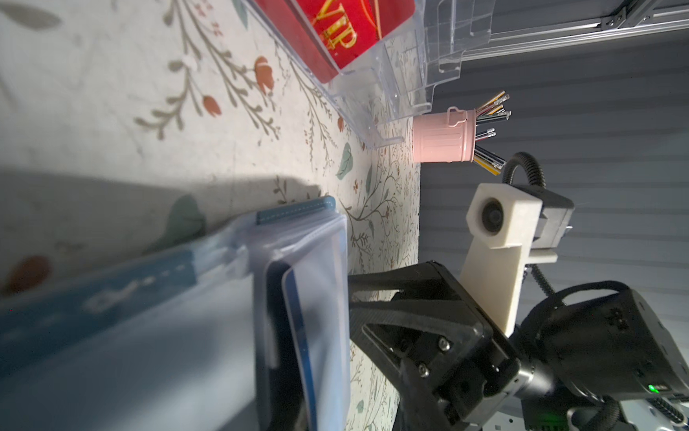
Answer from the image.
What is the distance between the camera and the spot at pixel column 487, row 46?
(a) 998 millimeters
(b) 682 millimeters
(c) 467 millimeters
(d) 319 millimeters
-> (b)
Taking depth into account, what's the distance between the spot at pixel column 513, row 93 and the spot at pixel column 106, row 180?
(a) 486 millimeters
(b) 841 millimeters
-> (b)
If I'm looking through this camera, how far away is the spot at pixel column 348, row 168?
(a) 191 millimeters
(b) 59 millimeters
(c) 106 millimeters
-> (a)
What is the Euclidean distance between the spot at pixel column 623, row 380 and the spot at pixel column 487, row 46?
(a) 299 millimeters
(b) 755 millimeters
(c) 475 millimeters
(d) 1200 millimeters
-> (b)
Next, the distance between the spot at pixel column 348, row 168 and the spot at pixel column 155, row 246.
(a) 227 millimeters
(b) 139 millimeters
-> (b)
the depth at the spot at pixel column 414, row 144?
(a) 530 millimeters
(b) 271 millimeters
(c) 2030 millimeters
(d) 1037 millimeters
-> (a)
